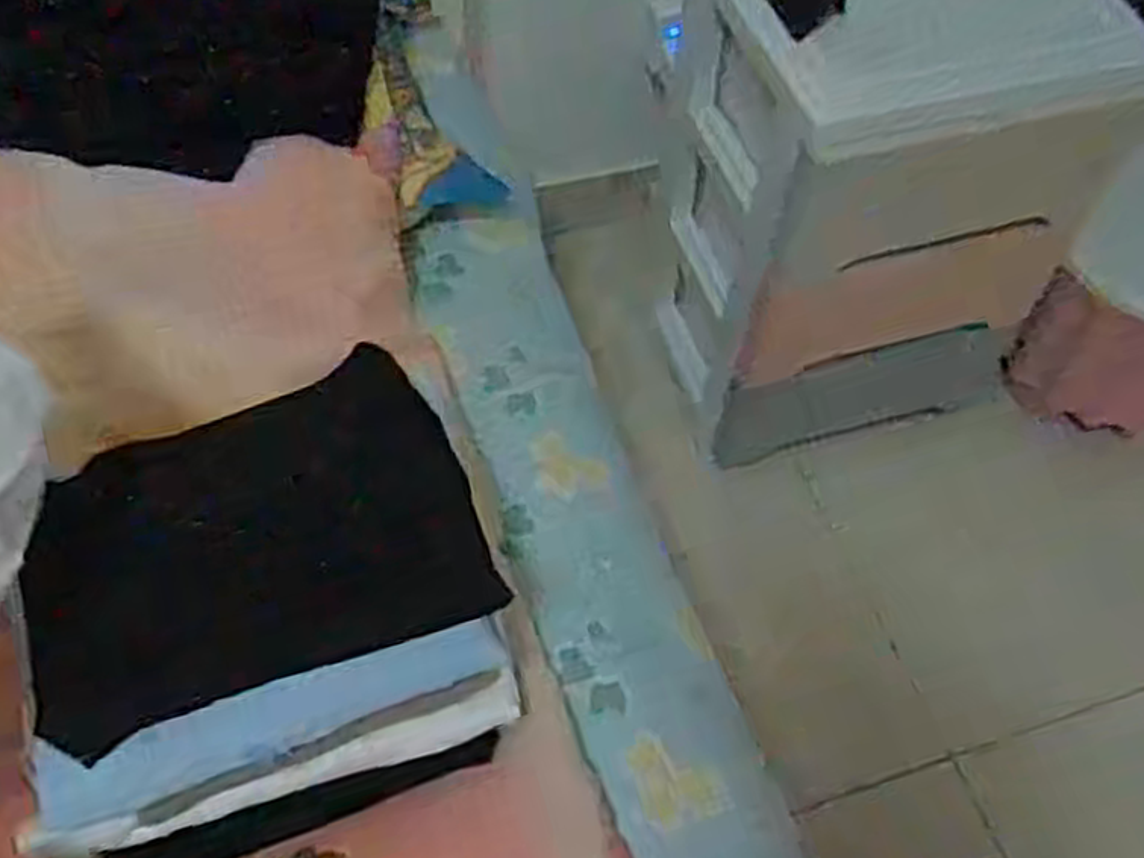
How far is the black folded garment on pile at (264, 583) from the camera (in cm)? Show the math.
Endpoints: (25, 633), (463, 468)
Actual span ≈ 24.6 cm
Apparent span = √((463 − 25)² + (633 − 468)²) = 468 px
Focal length ≈ 1090 px
Distance = focal length × actual span ÷ apparent span = 1090 × 24.6 ÷ 468 = 57.3 cm
